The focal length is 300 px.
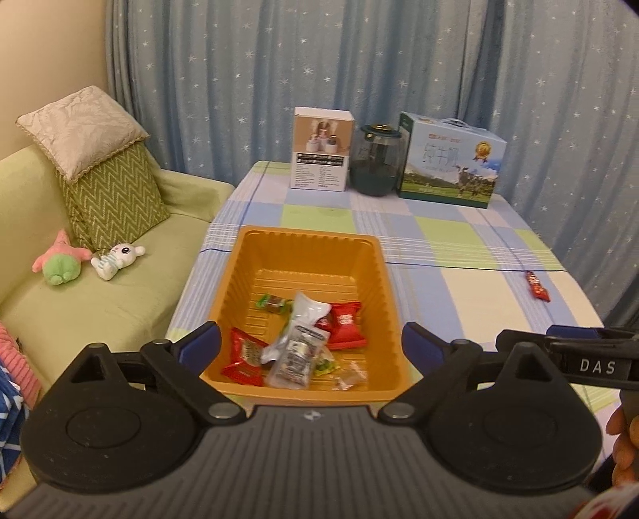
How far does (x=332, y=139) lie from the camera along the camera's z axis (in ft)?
2.124

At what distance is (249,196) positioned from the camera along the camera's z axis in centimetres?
66.8

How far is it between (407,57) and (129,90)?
4.001 ft

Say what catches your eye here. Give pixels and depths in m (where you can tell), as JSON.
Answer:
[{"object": "silver pouch", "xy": [297, 349], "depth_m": 0.320}, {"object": "dark glass jar", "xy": [375, 161]}, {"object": "green sofa", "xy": [100, 295], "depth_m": 0.781}, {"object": "green sweet", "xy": [271, 302], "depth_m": 0.403}, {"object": "orange tray", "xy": [307, 243], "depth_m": 0.456}, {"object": "milk carton", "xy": [451, 163], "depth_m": 0.668}]

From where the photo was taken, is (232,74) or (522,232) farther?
(232,74)

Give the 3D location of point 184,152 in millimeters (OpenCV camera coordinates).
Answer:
(-578, -452, 1212)

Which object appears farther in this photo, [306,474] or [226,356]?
[226,356]

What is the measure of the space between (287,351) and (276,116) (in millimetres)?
925

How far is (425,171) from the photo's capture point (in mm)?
685

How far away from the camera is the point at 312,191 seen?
2.325 feet

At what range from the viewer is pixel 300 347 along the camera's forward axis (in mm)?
323

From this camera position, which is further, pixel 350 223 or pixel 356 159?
pixel 356 159

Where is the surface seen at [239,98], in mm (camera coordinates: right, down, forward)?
(-273, -575, 989)

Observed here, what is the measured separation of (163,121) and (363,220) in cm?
110.9

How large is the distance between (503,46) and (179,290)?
4.156ft

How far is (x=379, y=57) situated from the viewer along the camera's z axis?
2.550ft

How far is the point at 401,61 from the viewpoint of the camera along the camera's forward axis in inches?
31.61

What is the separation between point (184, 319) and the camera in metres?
0.382
